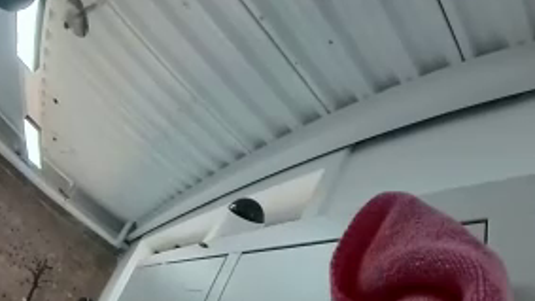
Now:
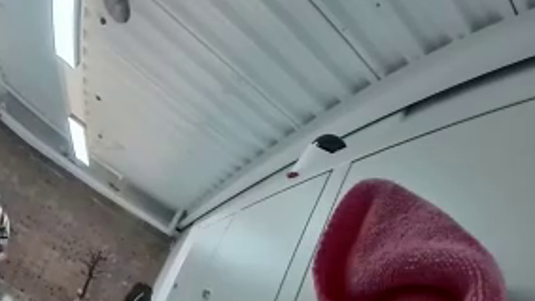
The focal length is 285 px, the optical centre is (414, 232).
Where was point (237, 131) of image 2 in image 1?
[189, 150]
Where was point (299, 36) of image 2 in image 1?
[253, 65]
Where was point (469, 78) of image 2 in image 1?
[413, 121]
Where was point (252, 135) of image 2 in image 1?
[203, 155]
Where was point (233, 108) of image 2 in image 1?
[186, 128]
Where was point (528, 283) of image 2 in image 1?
out of view
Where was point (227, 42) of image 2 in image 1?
[184, 63]
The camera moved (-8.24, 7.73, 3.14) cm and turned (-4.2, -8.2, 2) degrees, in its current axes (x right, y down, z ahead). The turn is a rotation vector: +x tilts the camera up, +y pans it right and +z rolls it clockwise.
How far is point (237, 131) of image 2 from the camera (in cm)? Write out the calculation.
In image 1: (189, 150)
Lens distortion: too large to triangulate
Estimated depth ~ 188.5 cm
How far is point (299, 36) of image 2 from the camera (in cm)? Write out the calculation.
In image 1: (253, 65)
Lens distortion: too large to triangulate
Estimated depth ~ 118.5 cm
